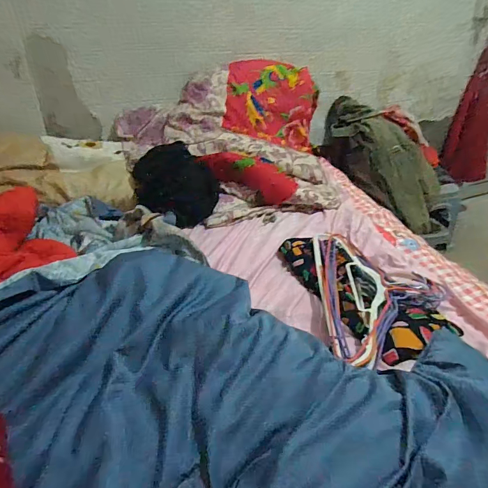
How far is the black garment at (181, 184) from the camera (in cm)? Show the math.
Edges: (142, 156), (204, 221)
Actual size ≈ 26.9 cm
Size in the image = sqrt((204 - 142)^2 + (221 - 156)^2) = 90 px
Focal length ≈ 370 px
Distance from the camera = focal length * actual size / size in the image = 370 * 26.9 / 90 = 110.6 cm
